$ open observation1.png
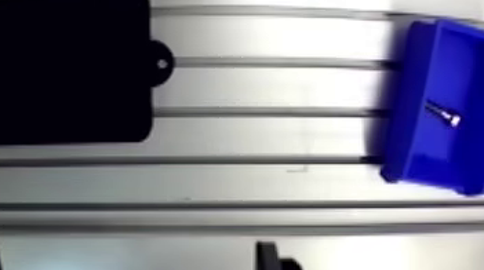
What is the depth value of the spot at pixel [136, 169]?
approx. 53.4 centimeters
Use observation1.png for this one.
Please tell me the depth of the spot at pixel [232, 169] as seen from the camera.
approx. 53.9 centimeters
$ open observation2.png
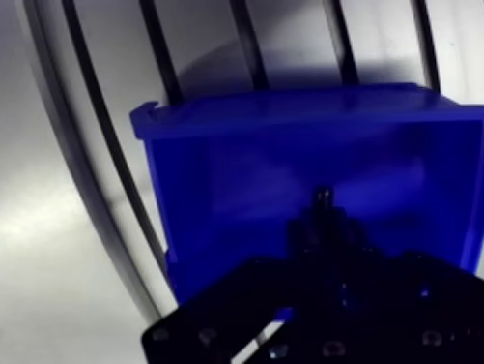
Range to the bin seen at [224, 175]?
approx. 22.5 centimeters
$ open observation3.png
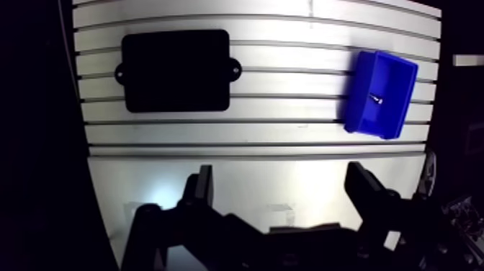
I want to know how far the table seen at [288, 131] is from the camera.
approx. 54.5 centimeters
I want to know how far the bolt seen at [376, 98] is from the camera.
approx. 50.7 centimeters
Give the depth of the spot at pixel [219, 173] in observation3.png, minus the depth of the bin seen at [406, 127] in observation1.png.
8.8 centimeters
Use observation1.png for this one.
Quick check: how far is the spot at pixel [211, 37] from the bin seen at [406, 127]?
approx. 20.3 centimeters
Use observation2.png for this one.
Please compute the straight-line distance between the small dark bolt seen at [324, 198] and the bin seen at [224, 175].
approx. 6.8 centimeters
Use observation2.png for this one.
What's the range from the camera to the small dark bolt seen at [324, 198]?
approx. 18.4 centimeters
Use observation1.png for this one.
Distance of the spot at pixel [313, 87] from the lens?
approx. 52.2 centimeters
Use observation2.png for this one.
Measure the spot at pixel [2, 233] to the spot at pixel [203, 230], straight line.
approx. 17.3 centimeters
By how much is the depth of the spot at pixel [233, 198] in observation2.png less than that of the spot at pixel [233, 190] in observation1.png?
31.3 centimeters
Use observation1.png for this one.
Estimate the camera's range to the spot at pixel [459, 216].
approx. 56.7 centimeters
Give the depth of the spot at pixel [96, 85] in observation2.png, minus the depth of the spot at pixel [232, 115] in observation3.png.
-31.3 centimeters
